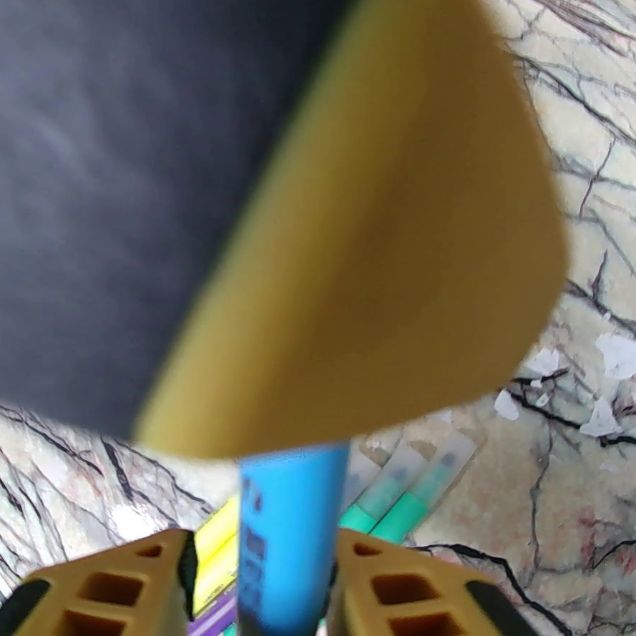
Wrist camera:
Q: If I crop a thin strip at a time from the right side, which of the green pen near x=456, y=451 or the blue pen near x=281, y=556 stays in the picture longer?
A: the blue pen
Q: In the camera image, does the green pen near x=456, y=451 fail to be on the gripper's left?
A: yes
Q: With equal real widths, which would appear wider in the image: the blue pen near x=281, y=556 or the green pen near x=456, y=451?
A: the blue pen
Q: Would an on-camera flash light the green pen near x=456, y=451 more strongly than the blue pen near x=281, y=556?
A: no
